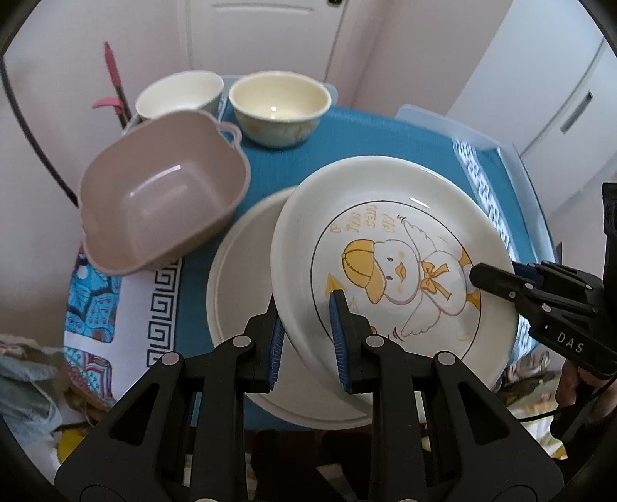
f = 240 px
Which one's further back, the bowls near (280, 103) or the spot at (213, 207)?

bowls near (280, 103)

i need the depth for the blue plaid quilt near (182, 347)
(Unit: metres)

not in frame

